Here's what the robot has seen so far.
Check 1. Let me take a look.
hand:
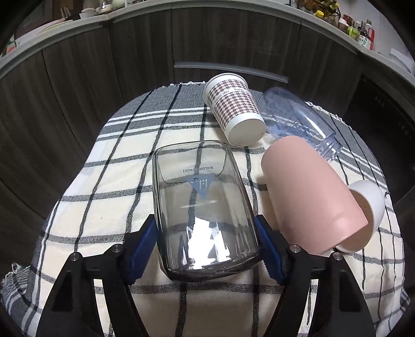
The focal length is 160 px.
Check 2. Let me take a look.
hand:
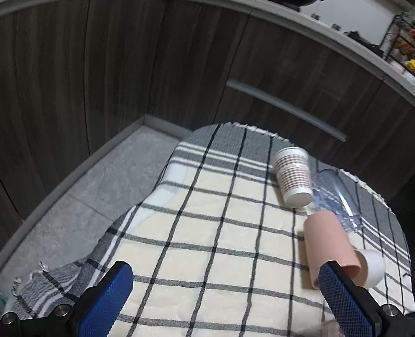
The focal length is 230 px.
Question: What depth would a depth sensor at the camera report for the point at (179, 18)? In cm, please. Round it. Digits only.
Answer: 86

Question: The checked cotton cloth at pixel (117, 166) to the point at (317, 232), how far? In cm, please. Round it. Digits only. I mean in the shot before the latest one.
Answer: 21

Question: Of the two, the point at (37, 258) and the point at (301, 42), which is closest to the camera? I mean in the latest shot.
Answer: point at (37, 258)

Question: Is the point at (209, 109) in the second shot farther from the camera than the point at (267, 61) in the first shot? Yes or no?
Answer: Yes

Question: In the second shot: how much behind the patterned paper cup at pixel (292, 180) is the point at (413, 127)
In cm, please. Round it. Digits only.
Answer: 32

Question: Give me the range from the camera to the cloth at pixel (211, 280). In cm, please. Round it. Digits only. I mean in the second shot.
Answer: 25

